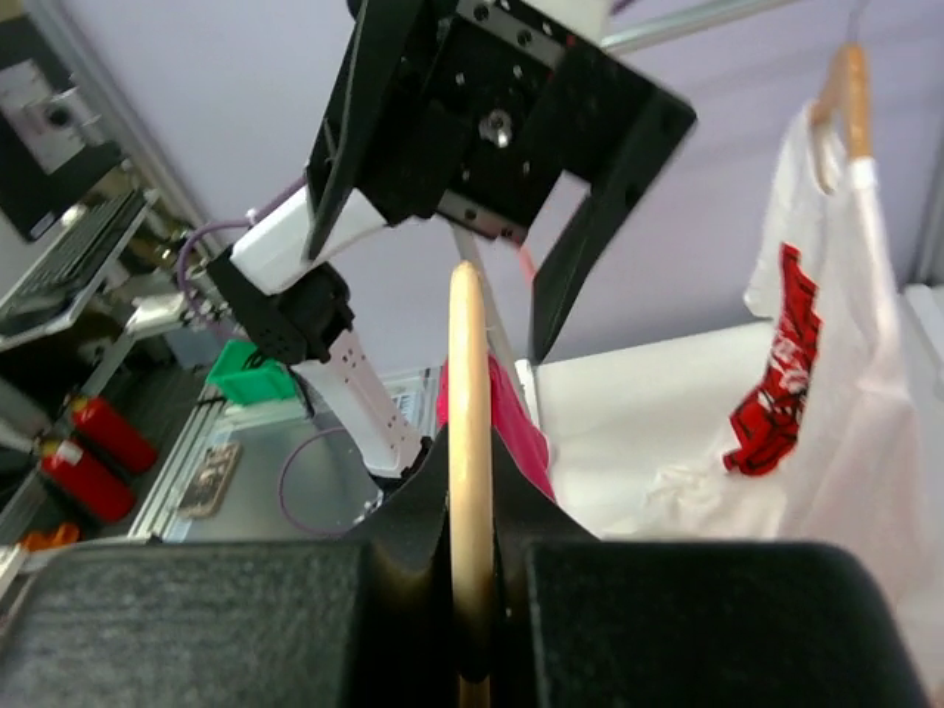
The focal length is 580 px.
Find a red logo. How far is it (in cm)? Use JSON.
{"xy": [764, 421], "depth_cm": 72.0}
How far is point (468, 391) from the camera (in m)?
0.091
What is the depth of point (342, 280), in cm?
57.8
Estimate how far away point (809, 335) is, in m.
0.564
